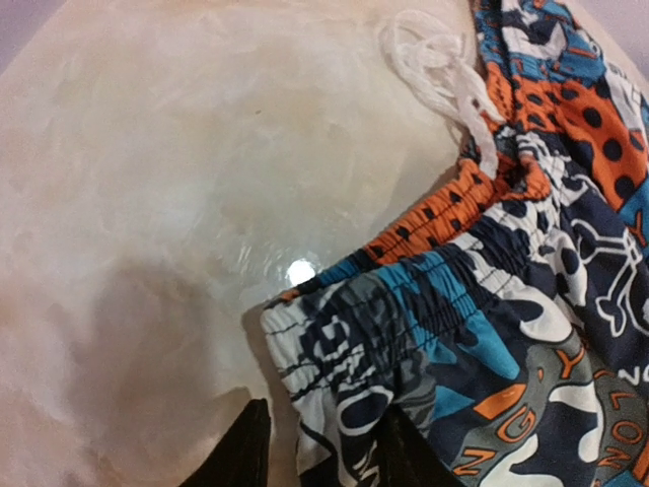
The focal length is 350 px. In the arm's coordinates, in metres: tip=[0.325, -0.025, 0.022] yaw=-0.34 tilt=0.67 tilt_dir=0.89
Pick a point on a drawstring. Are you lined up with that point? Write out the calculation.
Drawstring: at (433, 63)
Where the gripper would land if lowered vertically: (323, 416)
Error right in the image ~ 0.065 m
Error up in the image ~ 0.153 m
Image right, in the arm's axes = (cos(yaw), sin(yaw)) = (cos(-0.34), sin(-0.34)) = (0.943, -0.333)
Image up, in the arm's axes = (-sin(yaw), cos(yaw)) = (0.333, 0.943)
Move = error right * image right + error up * image up = 0.065 * (0.943, -0.333) + 0.153 * (0.333, 0.943) = (0.112, 0.123) m
New position = tip + move = (0.325, -0.025) + (0.112, 0.123) = (0.437, 0.098) m
Length of the move = sqrt(0.112**2 + 0.123**2) = 0.166 m
Lined up (within 0.02 m)? 0.166 >= 0.02, so no
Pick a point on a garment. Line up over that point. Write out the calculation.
Garment: at (492, 317)
Where the gripper would land if lowered vertically: (323, 416)
Error right in the image ~ 0.056 m
Error up in the image ~ 0.028 m
Image right, in the arm's axes = (cos(yaw), sin(yaw)) = (cos(-0.34), sin(-0.34)) = (0.943, -0.333)
Image up, in the arm's axes = (-sin(yaw), cos(yaw)) = (0.333, 0.943)
Move = error right * image right + error up * image up = 0.056 * (0.943, -0.333) + 0.028 * (0.333, 0.943) = (0.062, 0.008) m
New position = tip + move = (0.325, -0.025) + (0.062, 0.008) = (0.387, -0.017) m
Length of the move = sqrt(0.062**2 + 0.008**2) = 0.063 m
Lined up before the move (within 0.02 m)? 0.063 >= 0.02, so no
